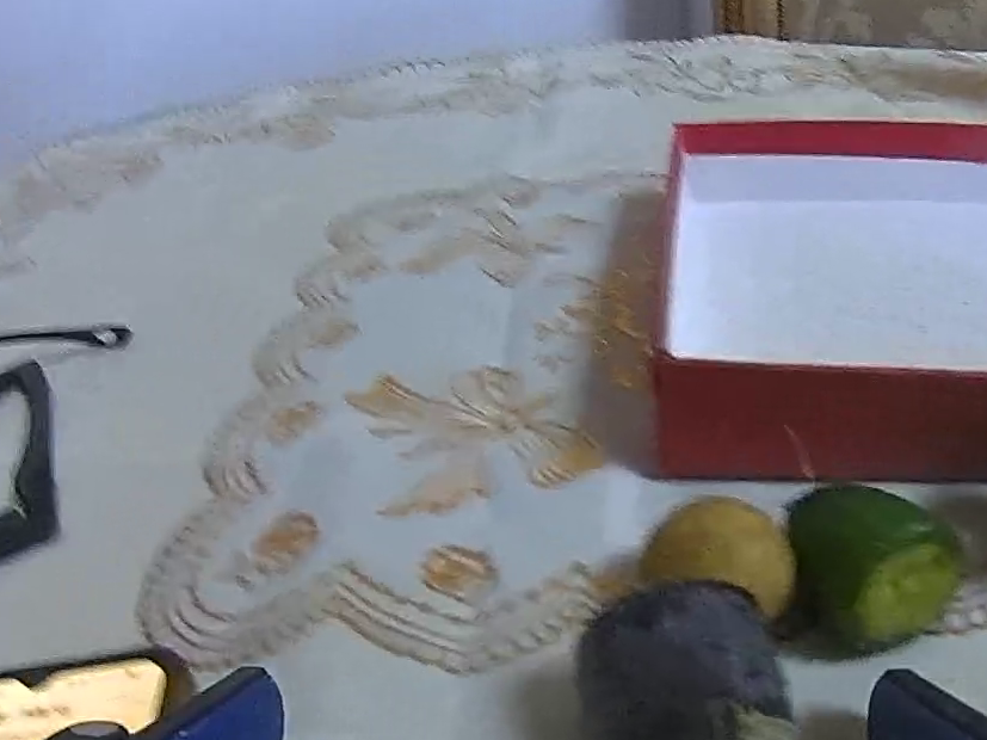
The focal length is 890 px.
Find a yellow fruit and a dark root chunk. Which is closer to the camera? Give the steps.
Yellow fruit: pixel (719, 549), depth ~ 16.7 cm
Dark root chunk: pixel (679, 701), depth ~ 13.0 cm
Comparison: 13.0 < 16.7
Closer: dark root chunk
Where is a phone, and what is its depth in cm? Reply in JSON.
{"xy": [43, 701], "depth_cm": 16.4}
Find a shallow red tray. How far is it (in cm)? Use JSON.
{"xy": [961, 425], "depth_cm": 19.4}
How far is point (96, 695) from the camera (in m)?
0.16
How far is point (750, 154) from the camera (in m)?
0.34
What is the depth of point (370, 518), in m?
0.22
